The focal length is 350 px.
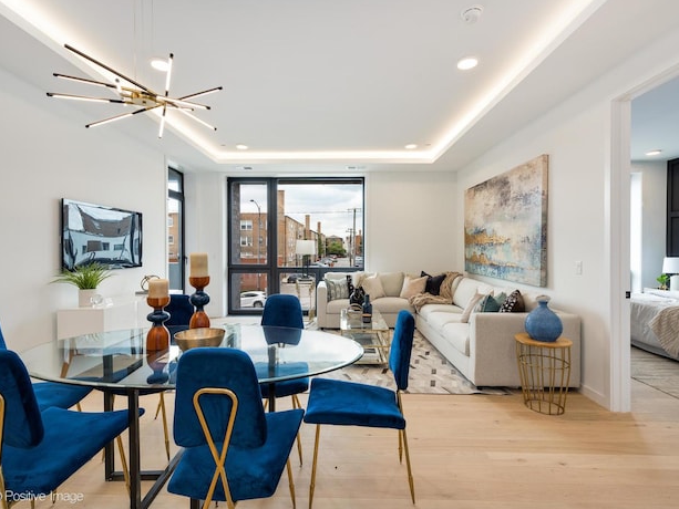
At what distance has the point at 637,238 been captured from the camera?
5693 mm

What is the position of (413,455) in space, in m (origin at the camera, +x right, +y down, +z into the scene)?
(0.45, 1.22, 2.12)

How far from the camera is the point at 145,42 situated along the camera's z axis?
2.44 metres

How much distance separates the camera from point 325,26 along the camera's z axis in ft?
7.54

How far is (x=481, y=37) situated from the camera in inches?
95.9

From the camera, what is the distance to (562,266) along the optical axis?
3169 millimetres

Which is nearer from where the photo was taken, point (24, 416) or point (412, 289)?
point (24, 416)

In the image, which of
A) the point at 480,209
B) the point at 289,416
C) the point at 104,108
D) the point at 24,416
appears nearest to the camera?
the point at 24,416

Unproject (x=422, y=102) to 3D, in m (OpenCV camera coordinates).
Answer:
(0.84, -1.55, 3.53)

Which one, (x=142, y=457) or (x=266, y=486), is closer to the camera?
(x=266, y=486)

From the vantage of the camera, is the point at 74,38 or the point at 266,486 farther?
the point at 74,38

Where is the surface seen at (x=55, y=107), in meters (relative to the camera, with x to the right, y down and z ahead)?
(-2.51, -1.30, 3.02)

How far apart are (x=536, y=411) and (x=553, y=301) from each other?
109cm

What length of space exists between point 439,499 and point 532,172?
312 cm

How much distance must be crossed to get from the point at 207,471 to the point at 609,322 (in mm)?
2832

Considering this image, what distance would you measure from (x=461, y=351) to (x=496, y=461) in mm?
1266

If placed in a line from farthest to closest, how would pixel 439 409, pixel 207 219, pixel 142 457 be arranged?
pixel 207 219, pixel 439 409, pixel 142 457

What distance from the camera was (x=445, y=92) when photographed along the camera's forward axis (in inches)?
131

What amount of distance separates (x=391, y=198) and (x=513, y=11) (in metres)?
3.87

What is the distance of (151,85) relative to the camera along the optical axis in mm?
3100

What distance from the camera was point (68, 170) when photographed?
10.4 ft

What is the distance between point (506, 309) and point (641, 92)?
1867 millimetres

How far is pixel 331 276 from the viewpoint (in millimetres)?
5767
